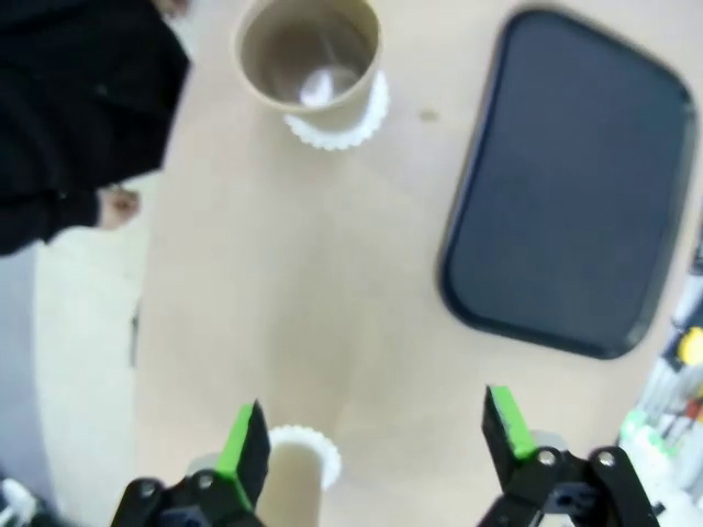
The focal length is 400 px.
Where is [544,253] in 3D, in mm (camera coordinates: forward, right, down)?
(359, 188, -17)

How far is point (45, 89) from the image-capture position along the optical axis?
1.069 feet

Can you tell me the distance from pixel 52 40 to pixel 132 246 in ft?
3.724

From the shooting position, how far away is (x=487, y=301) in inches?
14.58

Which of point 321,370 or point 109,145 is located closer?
point 321,370

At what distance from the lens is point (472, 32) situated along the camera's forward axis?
32.5 cm

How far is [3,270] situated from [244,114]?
5.803 feet

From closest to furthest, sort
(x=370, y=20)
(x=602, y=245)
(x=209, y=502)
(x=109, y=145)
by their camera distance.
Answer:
(x=209, y=502) → (x=370, y=20) → (x=602, y=245) → (x=109, y=145)

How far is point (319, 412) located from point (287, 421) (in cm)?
3.7

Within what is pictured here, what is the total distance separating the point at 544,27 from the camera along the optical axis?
0.315 m

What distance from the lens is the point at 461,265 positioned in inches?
14.36

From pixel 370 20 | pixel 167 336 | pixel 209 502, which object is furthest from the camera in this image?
pixel 167 336

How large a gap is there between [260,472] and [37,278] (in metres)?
1.809

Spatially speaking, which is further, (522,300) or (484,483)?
(484,483)

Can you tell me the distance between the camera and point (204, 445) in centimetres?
42.1

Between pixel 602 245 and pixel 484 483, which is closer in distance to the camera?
pixel 602 245

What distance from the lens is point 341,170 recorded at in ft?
1.172

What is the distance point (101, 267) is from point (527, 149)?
4.923 ft

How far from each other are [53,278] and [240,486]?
174.8cm

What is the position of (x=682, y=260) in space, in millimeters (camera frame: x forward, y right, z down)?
(349, 385, -12)

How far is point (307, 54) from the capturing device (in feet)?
0.860

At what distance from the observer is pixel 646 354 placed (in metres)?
0.374

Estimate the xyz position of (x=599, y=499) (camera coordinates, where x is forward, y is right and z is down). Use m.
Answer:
(0.076, 0.063, 0.058)
